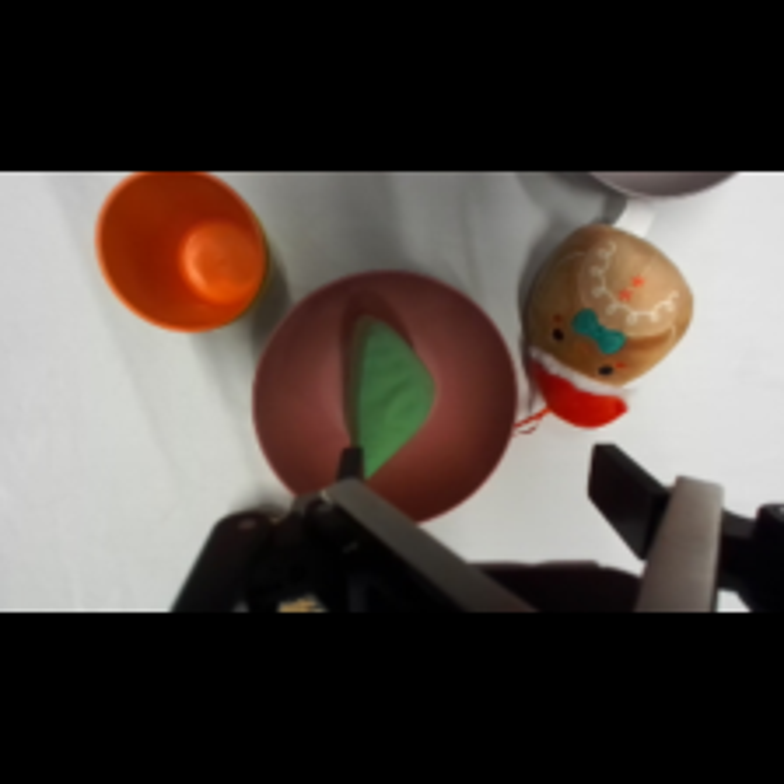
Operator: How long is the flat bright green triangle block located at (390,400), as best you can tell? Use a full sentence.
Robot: The length of the flat bright green triangle block located at (390,400) is about 9.7 centimeters.
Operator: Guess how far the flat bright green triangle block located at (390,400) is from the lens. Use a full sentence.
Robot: The distance between the lens and the flat bright green triangle block located at (390,400) is 31.2 centimeters.
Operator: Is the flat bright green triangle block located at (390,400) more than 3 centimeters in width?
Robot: Yes
